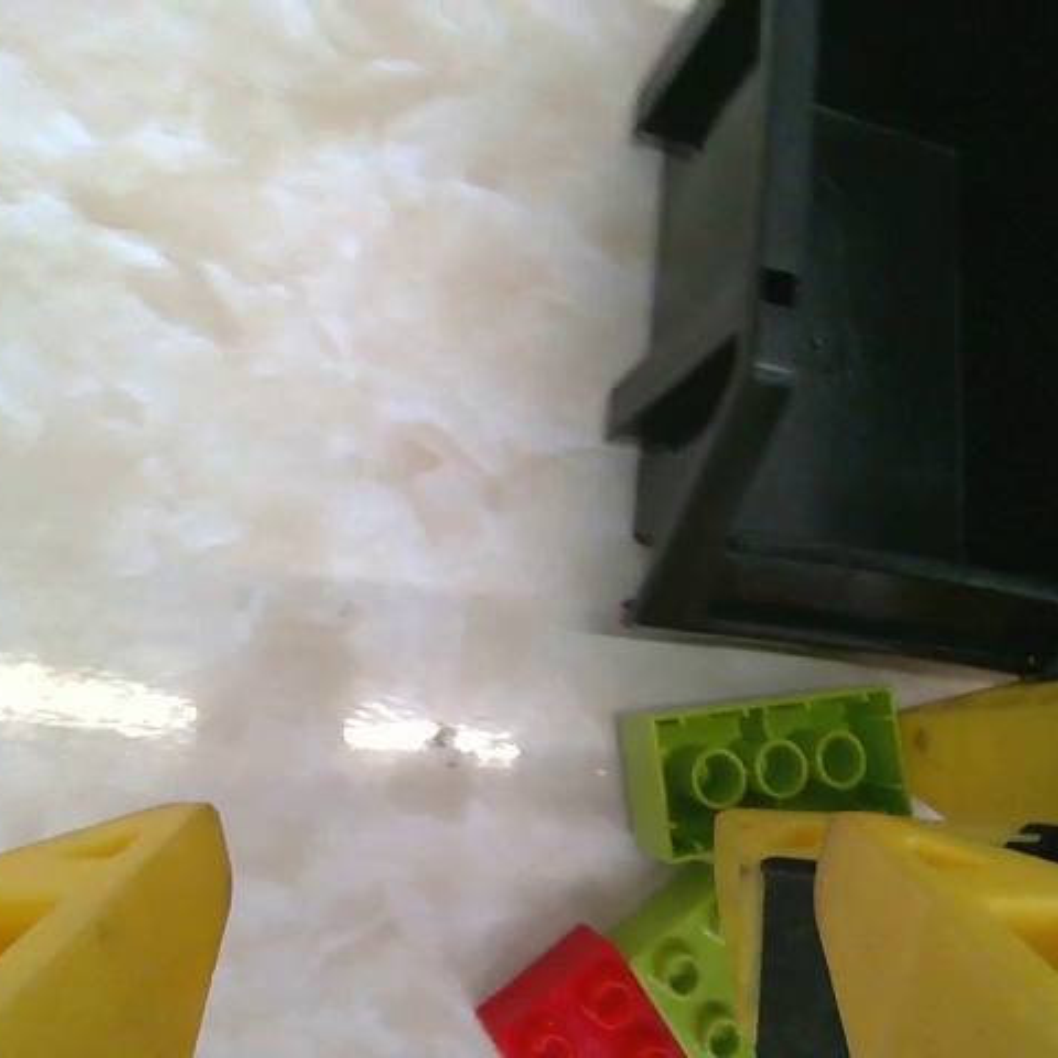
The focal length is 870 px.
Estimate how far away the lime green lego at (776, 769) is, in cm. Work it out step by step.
Actual span ≈ 6.6 cm
Edge pixels: (630, 791), (900, 752)
Span in the image = √((900 − 630)² + (791 − 752)²) = 273 px
Depth = focal length × actual span / span in the image = 870 × 6.6 / 273 = 21.0 cm
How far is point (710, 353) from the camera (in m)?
0.17
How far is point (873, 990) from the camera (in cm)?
8.1
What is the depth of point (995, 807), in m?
0.20
